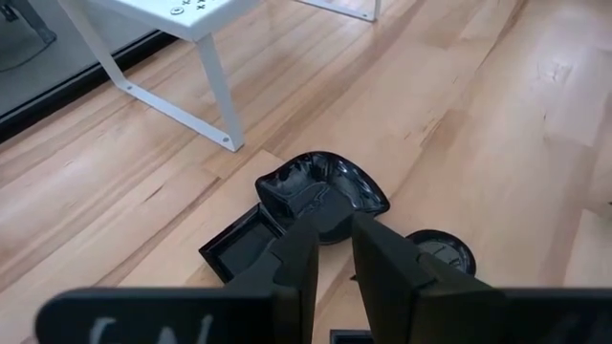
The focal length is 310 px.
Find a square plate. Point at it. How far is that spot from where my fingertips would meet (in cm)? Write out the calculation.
Where the fingertips would meet: pixel (337, 229), depth ≈ 11.0 cm
Square plate: pixel (234, 248), depth ≈ 25.6 cm
Ahead = object depth - fingertip depth = 25.6 - 11.0 = 14.6 cm
Right of the fingertips ≈ -7.1 cm
Down from the fingertips ≈ 4.2 cm
Total distance = √(ahead² + right² + down²) = √(14.6² + (-7.1)² + 4.2²) = 16.8 cm
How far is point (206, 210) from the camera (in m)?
0.283
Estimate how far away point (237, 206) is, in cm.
28.4
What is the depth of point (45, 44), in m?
2.037
